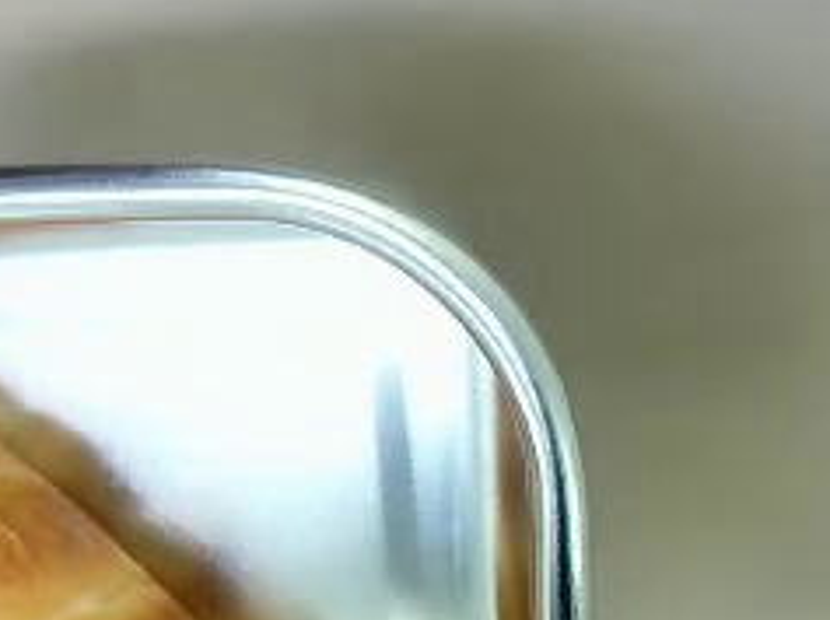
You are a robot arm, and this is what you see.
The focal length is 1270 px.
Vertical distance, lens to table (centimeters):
20
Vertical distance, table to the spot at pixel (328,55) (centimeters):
0
